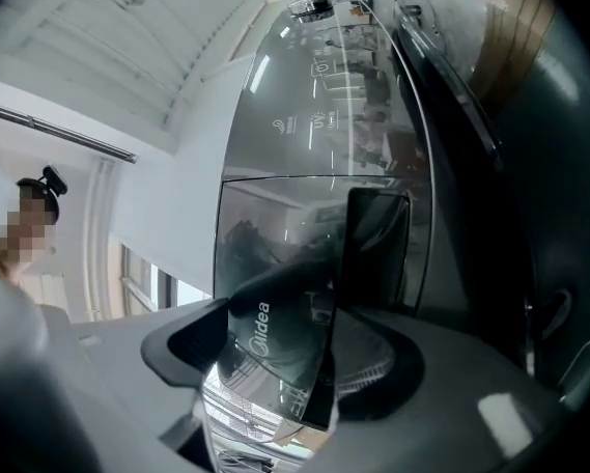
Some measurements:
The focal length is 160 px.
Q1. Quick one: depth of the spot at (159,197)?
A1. 49.5 inches.

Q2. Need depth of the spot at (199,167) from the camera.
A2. 42.9 inches.

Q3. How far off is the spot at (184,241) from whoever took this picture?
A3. 43.8 inches.

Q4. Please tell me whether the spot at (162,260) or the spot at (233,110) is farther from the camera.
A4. The spot at (162,260).

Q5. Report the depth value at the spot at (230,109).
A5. 40.4 inches.

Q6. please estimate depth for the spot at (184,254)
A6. 43.7 inches.

